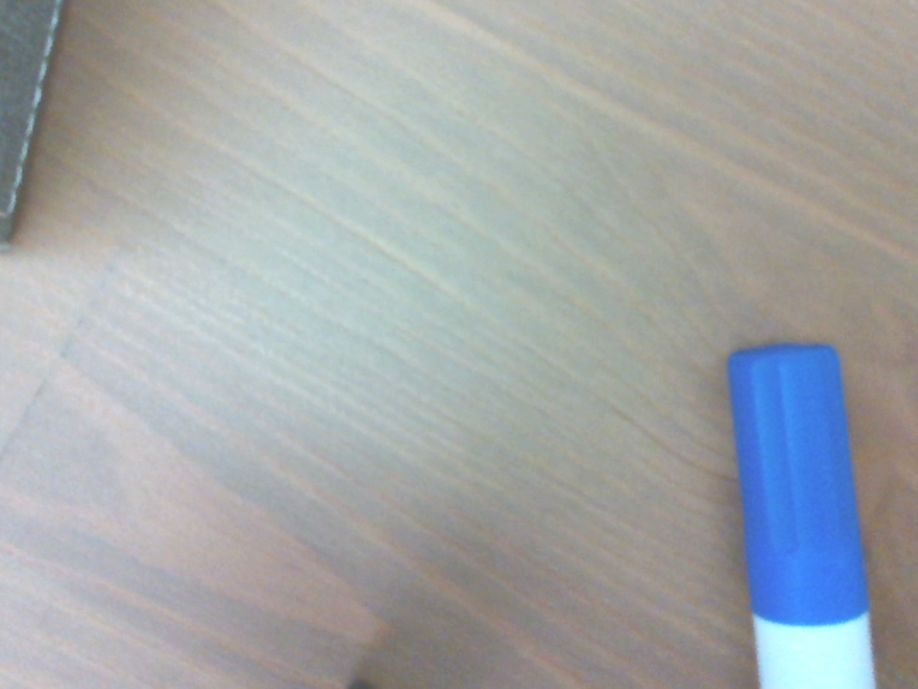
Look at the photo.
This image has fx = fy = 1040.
How much jaw opening does the blue cap require in mm? Leave out the unit.
15
Actual length of the blue cap, please. Answer in mm. Leave out the unit.
37
Could you estimate how far the blue cap is from the camera in mm? Leave out the unit.
138
